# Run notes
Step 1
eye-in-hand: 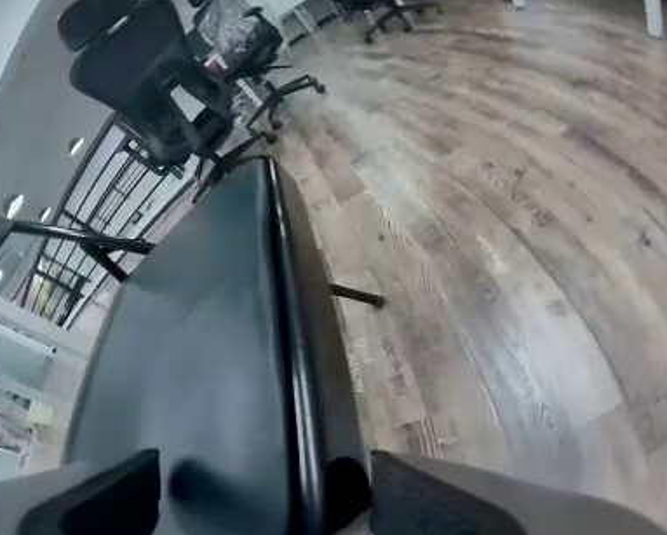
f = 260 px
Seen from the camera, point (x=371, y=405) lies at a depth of 45.1 cm.
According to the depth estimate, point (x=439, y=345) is 47.2 cm from the camera.
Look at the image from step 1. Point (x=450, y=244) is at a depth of 59.5 cm.
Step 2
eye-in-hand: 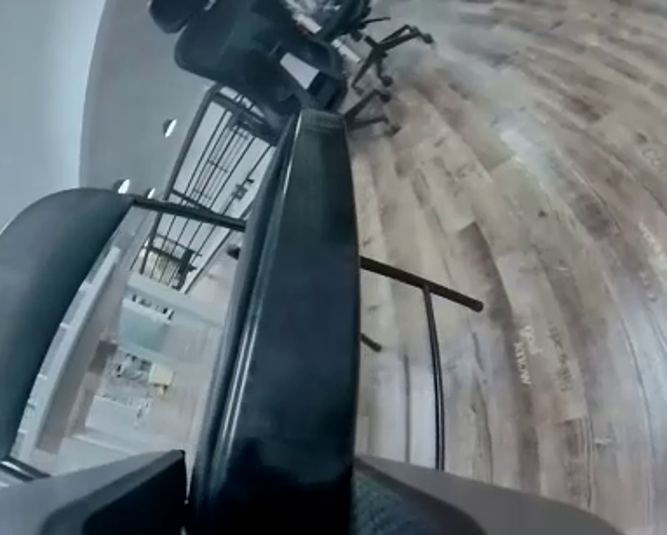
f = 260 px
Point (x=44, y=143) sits 200.5 cm from the camera.
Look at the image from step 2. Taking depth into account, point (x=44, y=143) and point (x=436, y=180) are 418.8 cm apart.
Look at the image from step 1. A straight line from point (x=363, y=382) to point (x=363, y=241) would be 37.6 cm long.
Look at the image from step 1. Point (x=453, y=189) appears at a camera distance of 69.0 cm.
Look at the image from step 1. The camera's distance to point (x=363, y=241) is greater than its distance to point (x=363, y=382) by 24.4 cm.
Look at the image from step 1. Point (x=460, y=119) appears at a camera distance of 85.8 cm.
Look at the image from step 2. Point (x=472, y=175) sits 82.6 cm from the camera.
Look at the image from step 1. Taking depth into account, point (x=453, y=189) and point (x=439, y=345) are 41.6 cm apart.
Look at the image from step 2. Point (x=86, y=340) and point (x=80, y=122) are 325.5 cm apart.
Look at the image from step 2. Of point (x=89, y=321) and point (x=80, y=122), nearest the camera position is point (x=89, y=321).
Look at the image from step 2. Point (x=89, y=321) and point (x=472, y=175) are 116.6 cm apart.
